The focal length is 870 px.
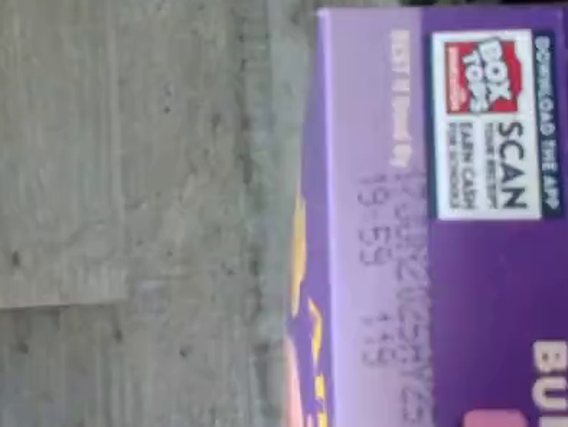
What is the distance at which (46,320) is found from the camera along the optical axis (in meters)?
0.413

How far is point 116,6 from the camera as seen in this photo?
431mm

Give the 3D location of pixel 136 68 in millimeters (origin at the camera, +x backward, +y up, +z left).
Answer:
(-428, 72, 73)

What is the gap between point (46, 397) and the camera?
40.9 cm

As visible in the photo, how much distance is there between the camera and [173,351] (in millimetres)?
413

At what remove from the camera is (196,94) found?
0.428 metres

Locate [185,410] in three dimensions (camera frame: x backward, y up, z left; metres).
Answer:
(-0.411, -0.094, 0.047)

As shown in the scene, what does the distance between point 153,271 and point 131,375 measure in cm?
5.1

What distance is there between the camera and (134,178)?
422 mm

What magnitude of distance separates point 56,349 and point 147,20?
6.58 inches

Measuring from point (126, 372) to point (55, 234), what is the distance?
75 millimetres

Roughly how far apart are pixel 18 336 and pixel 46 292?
2.5cm

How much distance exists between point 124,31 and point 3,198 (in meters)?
0.102

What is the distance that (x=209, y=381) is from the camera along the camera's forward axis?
0.412 meters

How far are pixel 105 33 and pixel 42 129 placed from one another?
57 mm

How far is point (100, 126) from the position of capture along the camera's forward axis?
1.394 ft

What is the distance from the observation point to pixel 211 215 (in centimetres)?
42.2

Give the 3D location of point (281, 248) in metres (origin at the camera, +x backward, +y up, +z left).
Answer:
(-0.421, -0.017, 0.001)
